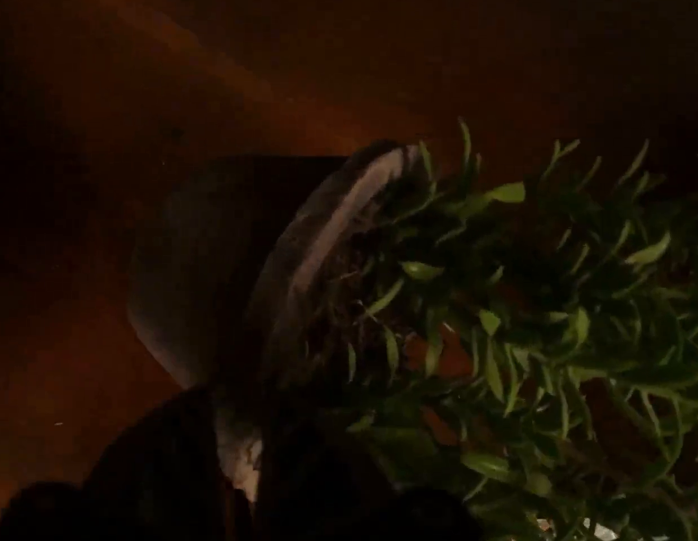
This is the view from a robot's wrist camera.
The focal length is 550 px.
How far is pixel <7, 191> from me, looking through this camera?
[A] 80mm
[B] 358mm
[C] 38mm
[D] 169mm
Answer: D
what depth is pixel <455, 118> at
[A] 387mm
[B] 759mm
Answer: A
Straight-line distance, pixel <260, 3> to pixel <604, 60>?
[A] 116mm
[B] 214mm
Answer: B
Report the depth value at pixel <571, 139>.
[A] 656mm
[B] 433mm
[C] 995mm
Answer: B
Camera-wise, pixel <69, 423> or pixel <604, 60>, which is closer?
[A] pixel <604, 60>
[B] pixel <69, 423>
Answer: B
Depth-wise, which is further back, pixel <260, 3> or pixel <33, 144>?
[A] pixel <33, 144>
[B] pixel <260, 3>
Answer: B
